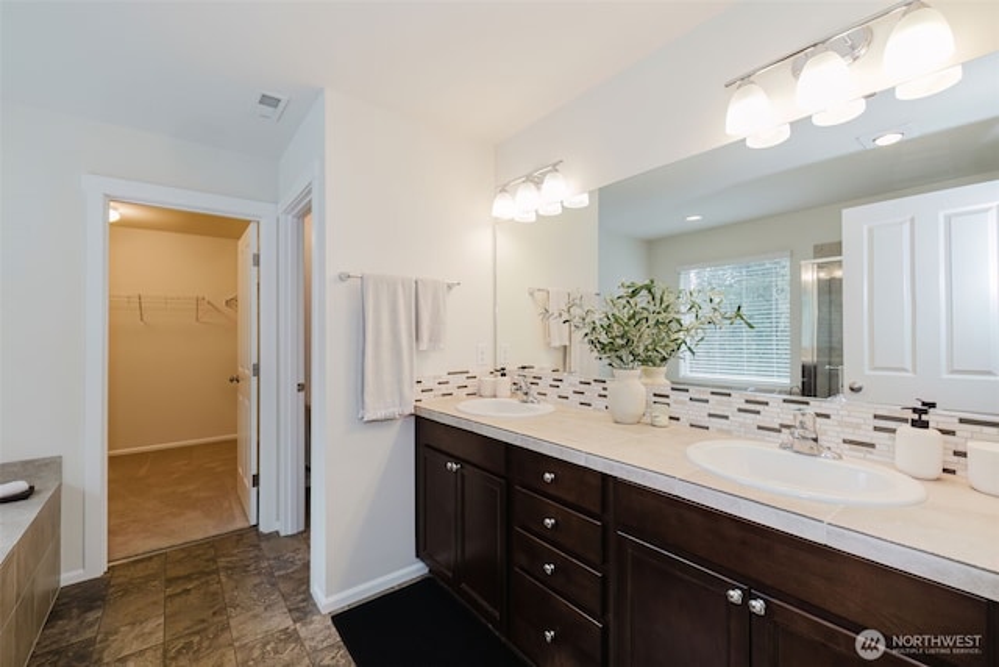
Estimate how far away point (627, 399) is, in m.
1.72
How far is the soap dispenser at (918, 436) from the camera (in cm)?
108.6
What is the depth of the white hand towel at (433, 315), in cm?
223.6
